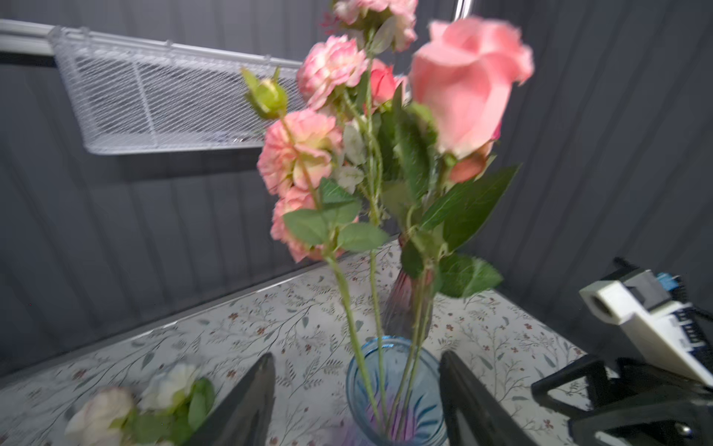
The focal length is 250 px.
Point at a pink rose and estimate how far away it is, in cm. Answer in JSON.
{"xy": [335, 62], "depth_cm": 20.6}
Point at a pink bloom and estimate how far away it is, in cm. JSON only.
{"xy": [315, 132], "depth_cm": 19.7}
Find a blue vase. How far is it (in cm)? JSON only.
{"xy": [424, 426], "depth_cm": 23.1}
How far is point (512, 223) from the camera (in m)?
0.681
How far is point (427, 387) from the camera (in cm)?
25.1
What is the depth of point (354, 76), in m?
0.212
